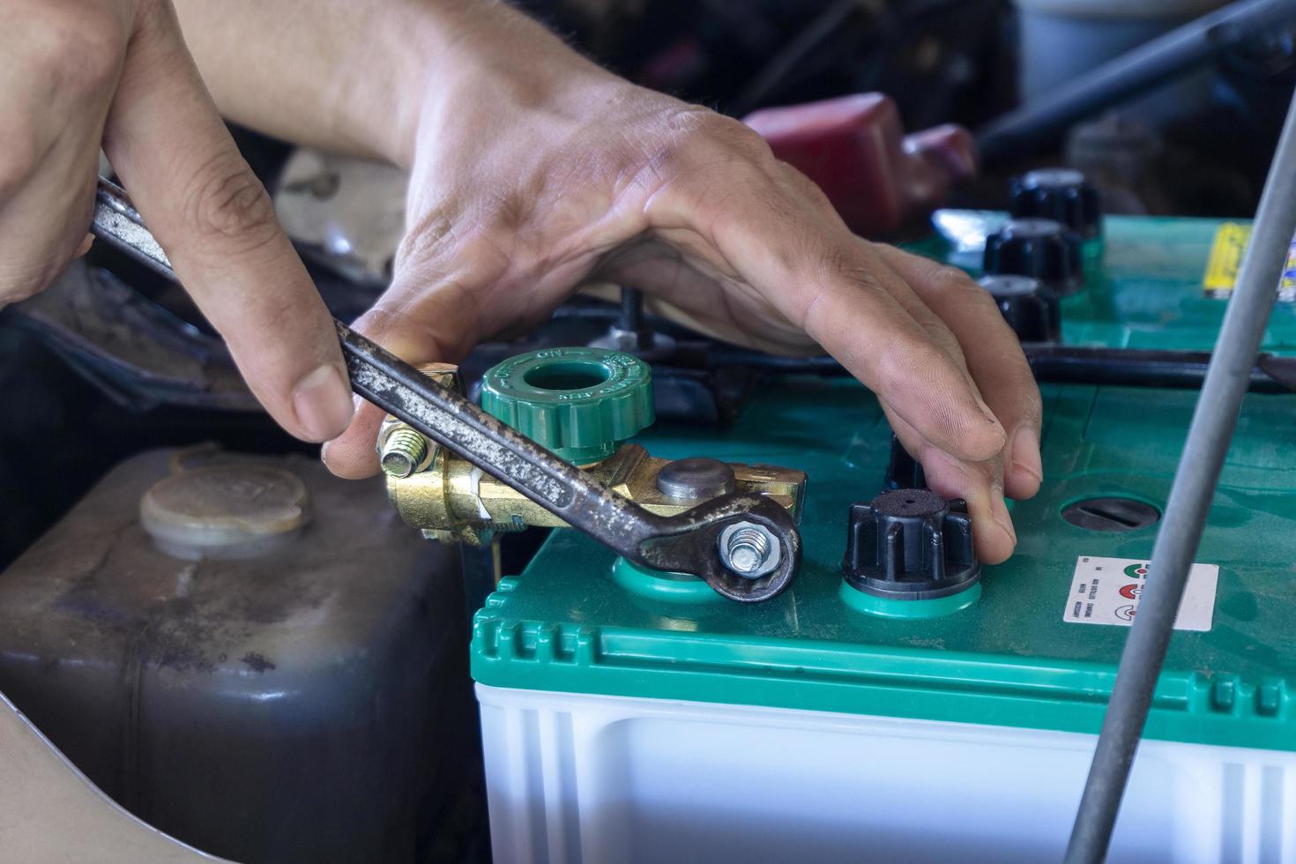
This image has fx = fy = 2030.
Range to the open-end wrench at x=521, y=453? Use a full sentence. The range from the camera to the open-end wrench at x=521, y=453 is 0.312m.
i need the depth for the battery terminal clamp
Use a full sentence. The photo places the battery terminal clamp at a depth of 0.342m.
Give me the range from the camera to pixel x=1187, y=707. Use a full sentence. The z-distance from the camera to pixel x=1187, y=707 is 0.311m.
